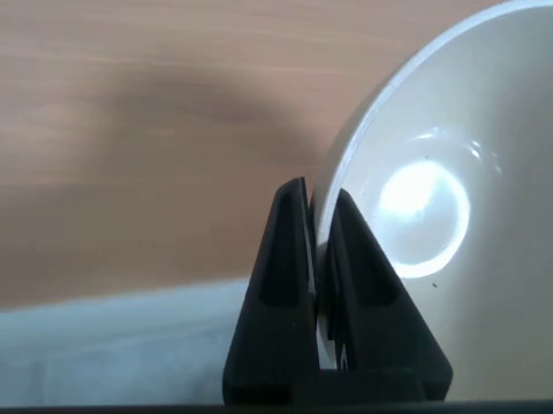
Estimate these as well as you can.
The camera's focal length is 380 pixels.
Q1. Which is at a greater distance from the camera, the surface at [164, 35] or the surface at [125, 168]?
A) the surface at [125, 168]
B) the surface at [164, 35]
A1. B

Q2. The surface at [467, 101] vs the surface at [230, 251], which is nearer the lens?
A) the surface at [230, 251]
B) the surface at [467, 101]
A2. B

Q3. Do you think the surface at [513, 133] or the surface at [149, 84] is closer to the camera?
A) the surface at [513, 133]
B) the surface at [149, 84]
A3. A

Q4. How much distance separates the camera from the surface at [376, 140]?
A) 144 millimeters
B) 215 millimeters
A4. A

